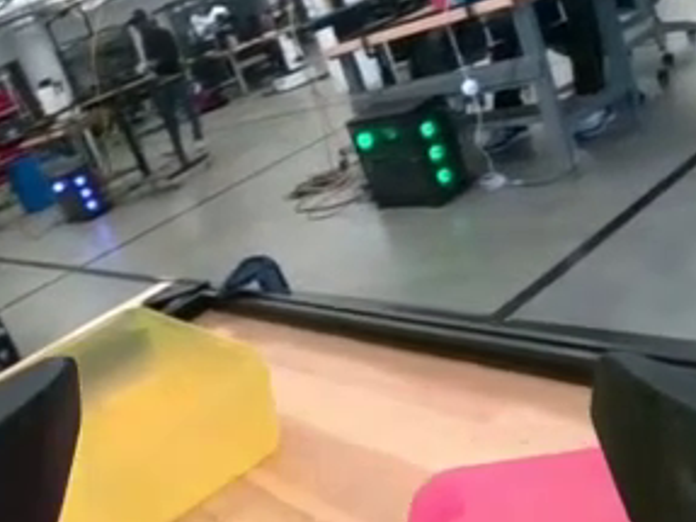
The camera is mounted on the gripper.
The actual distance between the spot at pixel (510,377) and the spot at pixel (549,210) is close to 280 cm.
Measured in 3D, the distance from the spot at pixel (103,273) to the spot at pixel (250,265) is 376 cm.
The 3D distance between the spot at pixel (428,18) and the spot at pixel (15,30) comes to 326 cm.
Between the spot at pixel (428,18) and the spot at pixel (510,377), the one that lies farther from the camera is the spot at pixel (428,18).
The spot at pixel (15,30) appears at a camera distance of 523 cm.
